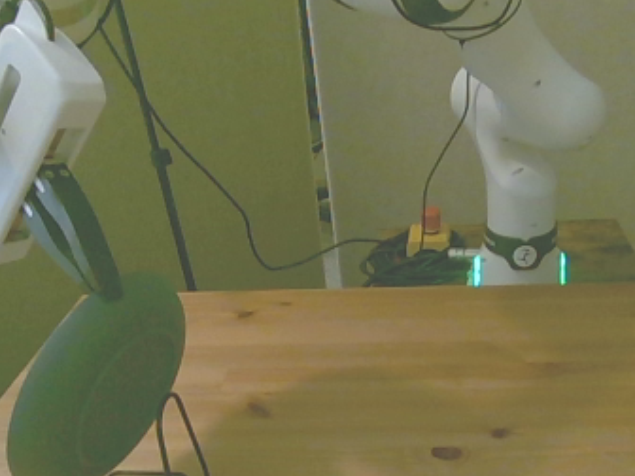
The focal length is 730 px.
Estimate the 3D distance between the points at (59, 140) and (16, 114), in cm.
3.0
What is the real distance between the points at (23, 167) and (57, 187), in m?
0.025
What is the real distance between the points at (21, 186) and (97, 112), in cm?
8.2
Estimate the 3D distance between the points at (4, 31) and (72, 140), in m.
0.077
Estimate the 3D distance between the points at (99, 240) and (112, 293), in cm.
4.1
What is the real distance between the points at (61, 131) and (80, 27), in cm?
15.7
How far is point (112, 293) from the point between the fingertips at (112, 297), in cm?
0.9
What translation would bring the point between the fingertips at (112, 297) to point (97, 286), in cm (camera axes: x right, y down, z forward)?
-0.5, -0.7, -1.3
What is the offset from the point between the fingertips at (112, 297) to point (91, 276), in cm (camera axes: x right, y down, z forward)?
-1.0, -1.4, -1.3
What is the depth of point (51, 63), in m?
0.470
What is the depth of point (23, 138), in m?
0.501
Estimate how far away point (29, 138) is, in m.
0.497
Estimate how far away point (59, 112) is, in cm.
47.5
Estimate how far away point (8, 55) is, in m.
0.483
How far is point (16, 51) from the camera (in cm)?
47.8
